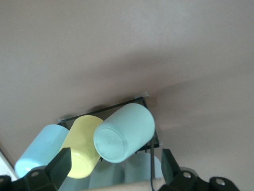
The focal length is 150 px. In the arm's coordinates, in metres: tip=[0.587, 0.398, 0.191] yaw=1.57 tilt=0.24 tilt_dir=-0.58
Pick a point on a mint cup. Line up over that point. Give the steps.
Mint cup: at (125, 132)
Going straight down, the gripper lands at: (123, 133)
Gap right in the picture ≈ 0.003 m
Gap up in the picture ≈ 0.000 m
Picture right, in the arm's axes = (cos(yaw), sin(yaw)) = (cos(1.57), sin(1.57)) = (0.001, 1.000)
Picture up, in the arm's axes = (-sin(yaw), cos(yaw)) = (-1.000, 0.001)
Move = gap right × picture right + gap up × picture up = 0.003 × (0.001, 1.000) + 0.000 × (-1.000, 0.001) = (0.000, 0.003) m
Target = tip + move = (0.587, 0.398) + (0.000, 0.003) = (0.587, 0.401) m
Length of the move = √(0.000² + 0.003²) = 0.003 m
Lined up before the move (within 0.02 m)? 0.003 < 0.02, so yes
